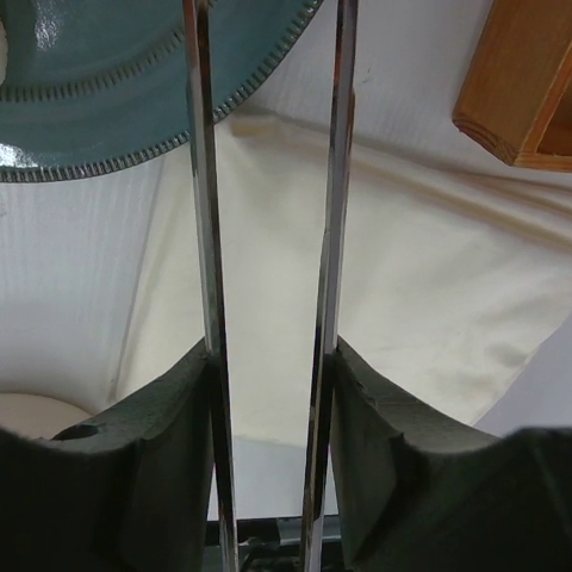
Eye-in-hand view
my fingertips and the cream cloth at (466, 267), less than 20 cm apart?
Yes.
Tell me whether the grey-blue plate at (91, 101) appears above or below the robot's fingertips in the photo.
Above.
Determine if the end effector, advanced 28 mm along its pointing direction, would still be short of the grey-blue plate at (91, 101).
Yes.
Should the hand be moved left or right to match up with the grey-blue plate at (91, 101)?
Left.
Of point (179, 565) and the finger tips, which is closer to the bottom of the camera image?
Point (179, 565).
